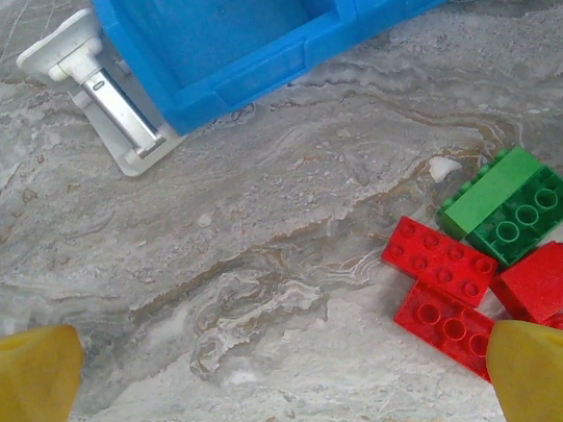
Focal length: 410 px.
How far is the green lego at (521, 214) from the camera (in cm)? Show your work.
Actual size ≈ 3.0 cm
Edge pixels: (508, 200), (542, 237)
Apparent size = √((542 - 508)² + (237 - 200)²) = 50 px
Depth = focal length · actual size / apparent size = 410 · 3.0 / 50 = 24.6 cm
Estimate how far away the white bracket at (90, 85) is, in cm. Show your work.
Actual size ≈ 11.4 cm
Edge pixels: (52, 34), (150, 166)
Apparent size = √((150 - 52)² + (166 - 34)²) = 164 px
Depth = focal length · actual size / apparent size = 410 · 11.4 / 164 = 28.5 cm
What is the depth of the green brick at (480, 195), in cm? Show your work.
Actual size ≈ 6.9 cm
Edge pixels: (443, 230), (527, 153)
Apparent size = √((527 - 443)² + (230 - 153)²) = 114 px
Depth = focal length · actual size / apparent size = 410 · 6.9 / 114 = 24.8 cm
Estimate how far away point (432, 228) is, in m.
0.28
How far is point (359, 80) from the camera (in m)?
0.33
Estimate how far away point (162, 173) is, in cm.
33.5
